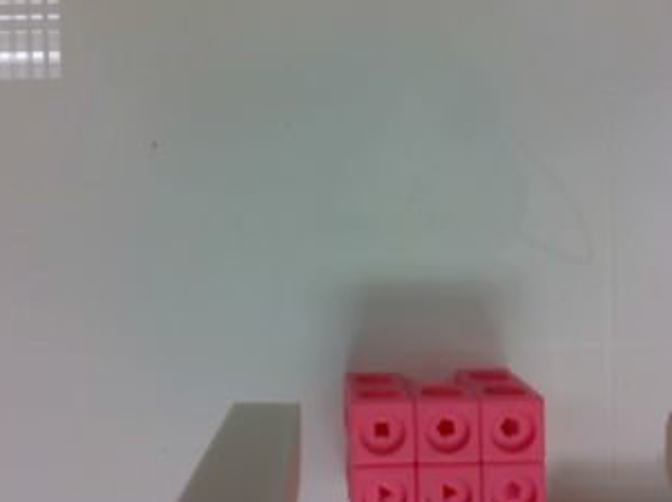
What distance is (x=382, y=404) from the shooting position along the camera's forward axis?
0.212 metres

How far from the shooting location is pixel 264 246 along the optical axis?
241 millimetres

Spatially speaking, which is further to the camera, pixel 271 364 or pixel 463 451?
pixel 271 364

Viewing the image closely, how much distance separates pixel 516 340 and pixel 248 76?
5.21 inches

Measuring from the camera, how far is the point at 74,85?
23.7 centimetres

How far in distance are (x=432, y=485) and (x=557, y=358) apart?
6.8cm

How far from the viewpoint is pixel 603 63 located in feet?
0.786

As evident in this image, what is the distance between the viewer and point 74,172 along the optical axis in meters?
0.238

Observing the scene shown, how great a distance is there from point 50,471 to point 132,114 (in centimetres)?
12.9

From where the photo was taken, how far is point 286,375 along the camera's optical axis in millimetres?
244

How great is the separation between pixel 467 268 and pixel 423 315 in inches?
0.90

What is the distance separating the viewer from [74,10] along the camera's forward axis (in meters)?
0.235

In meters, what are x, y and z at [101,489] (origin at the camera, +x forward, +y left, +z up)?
(0.245, 0.083, -0.084)

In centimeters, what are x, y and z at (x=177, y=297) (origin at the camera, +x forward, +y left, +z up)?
(24.1, 5.6, -1.7)

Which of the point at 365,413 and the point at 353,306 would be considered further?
the point at 353,306

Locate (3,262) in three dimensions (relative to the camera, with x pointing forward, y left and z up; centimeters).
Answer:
(23.9, 11.5, -0.4)

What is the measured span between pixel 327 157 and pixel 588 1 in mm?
105

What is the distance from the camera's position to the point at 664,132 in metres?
0.241

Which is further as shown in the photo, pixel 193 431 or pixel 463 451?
pixel 193 431

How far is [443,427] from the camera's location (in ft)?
0.702

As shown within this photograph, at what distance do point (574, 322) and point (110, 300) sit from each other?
0.538 ft
